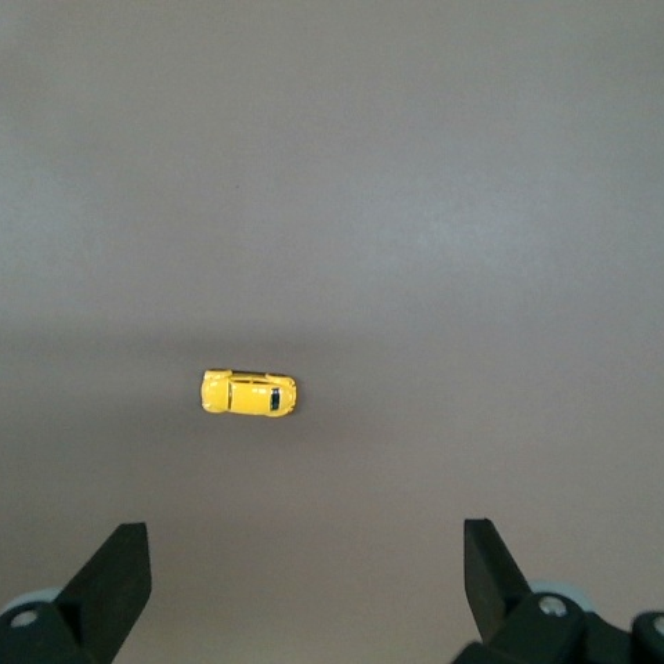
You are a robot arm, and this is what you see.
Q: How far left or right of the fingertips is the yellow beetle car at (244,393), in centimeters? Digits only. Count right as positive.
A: -9.1
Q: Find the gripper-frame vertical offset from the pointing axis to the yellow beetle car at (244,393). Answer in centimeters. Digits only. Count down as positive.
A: 5.1
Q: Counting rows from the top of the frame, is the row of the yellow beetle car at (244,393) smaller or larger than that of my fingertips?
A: smaller
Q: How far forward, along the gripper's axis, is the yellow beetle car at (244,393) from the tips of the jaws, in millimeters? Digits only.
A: 406
